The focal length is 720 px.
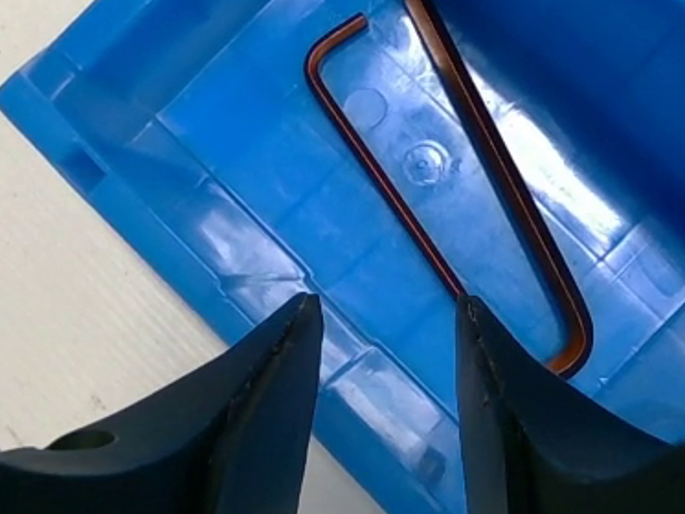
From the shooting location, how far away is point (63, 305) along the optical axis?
12.15 inches

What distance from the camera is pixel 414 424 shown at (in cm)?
27.5

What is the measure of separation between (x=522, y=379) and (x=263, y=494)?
38 millimetres

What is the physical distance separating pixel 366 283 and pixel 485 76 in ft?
0.313

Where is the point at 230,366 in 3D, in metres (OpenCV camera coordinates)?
(-0.016, 0.016, 0.106)

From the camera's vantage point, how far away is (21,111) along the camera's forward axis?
0.629ft

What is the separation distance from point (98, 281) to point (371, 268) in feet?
0.373

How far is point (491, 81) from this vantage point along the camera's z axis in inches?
11.05

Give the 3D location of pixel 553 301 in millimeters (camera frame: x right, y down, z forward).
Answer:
(82, 18, 274)

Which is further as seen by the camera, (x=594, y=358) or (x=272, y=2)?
(x=272, y=2)

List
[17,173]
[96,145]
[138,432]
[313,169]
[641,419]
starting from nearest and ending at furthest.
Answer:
[138,432] → [96,145] → [641,419] → [313,169] → [17,173]

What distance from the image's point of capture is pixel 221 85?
0.297m

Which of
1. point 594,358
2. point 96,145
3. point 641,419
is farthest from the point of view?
point 594,358

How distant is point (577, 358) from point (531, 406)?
193 millimetres

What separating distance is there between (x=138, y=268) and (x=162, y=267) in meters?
0.126

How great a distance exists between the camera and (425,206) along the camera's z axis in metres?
0.283

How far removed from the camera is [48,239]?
1.019 ft

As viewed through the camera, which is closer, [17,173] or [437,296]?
[437,296]

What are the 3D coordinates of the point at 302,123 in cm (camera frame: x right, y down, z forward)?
(-1.6, -5.4, 29.2)

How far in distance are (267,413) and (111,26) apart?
192mm

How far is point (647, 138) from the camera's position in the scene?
25.2 cm

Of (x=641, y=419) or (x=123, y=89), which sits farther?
(x=123, y=89)

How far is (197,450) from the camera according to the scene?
0.245 ft
